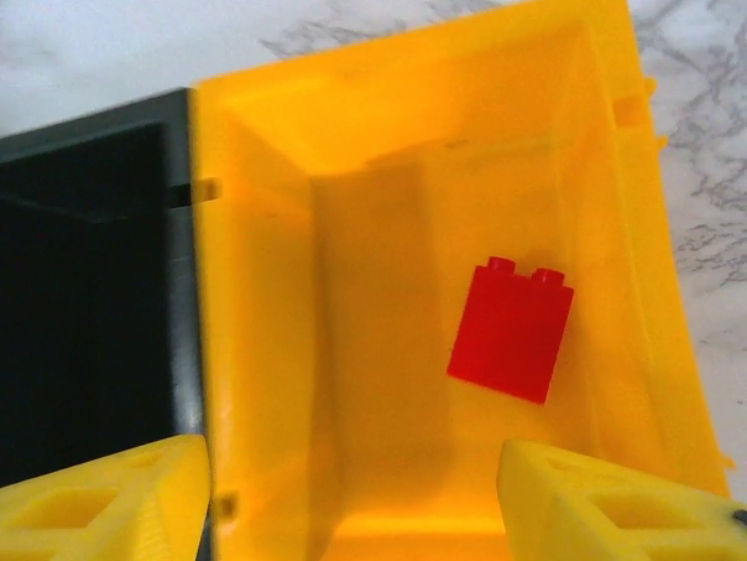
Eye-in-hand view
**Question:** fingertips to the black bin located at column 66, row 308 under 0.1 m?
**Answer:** nope

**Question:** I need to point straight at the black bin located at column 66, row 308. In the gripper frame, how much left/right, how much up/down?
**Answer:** left: 0.13 m and down: 0.04 m

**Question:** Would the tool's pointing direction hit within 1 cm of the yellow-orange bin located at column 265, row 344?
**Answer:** nope

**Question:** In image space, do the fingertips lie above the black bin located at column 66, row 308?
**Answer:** nope

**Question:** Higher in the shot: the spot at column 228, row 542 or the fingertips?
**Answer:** the fingertips

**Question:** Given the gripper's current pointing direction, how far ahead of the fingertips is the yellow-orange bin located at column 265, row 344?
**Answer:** roughly 0.06 m

